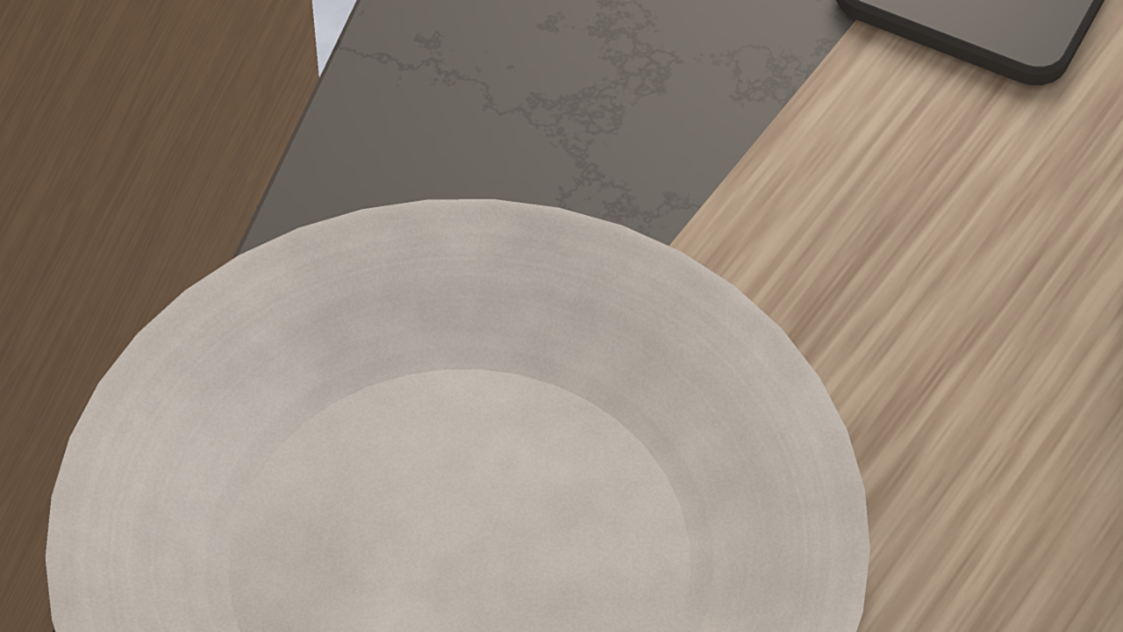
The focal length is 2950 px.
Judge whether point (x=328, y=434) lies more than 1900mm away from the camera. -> No.
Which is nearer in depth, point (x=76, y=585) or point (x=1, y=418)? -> Point (x=76, y=585) is the nearer one.
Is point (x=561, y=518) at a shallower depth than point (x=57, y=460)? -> Yes.
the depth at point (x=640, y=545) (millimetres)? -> Depth: 813mm.
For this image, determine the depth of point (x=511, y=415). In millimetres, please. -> 838mm, roughly.
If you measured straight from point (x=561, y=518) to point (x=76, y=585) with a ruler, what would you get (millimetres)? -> About 134mm apart.
